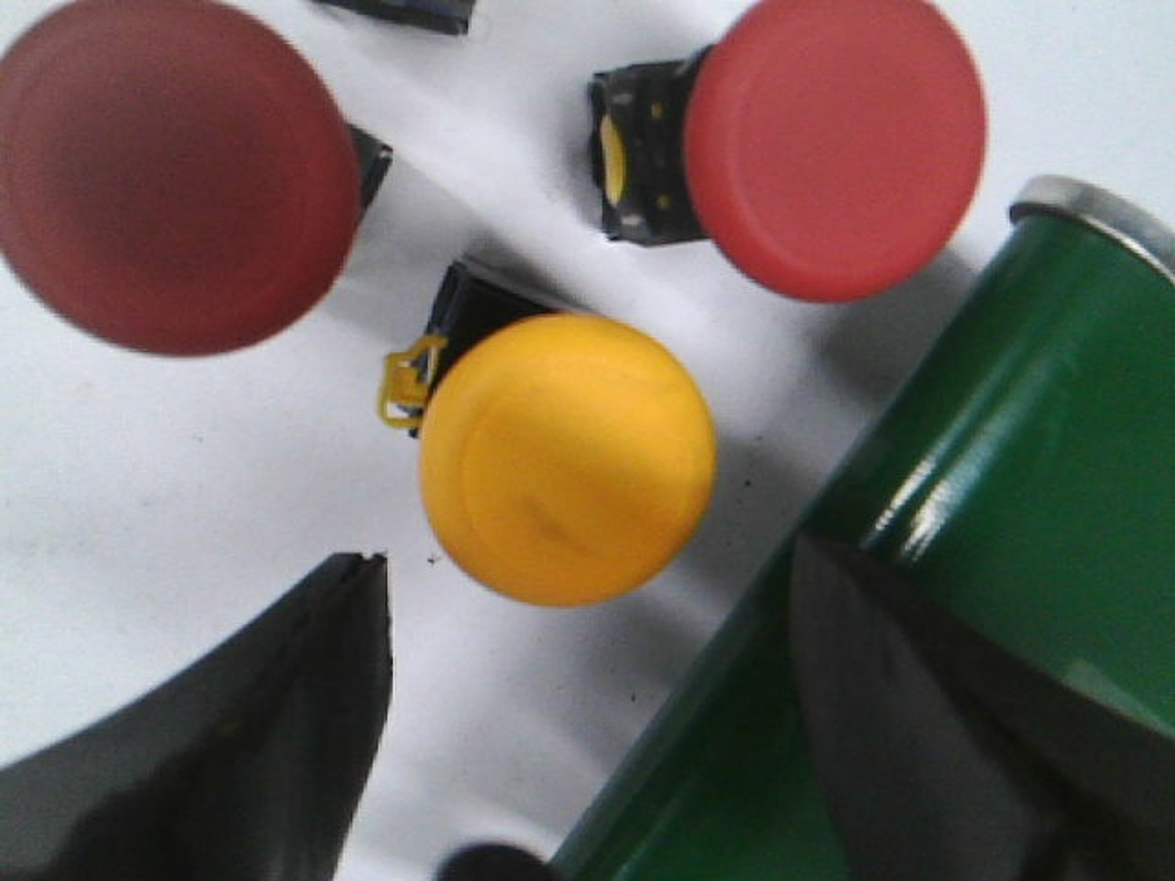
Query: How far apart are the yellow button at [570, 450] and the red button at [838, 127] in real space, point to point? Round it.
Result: 5 cm
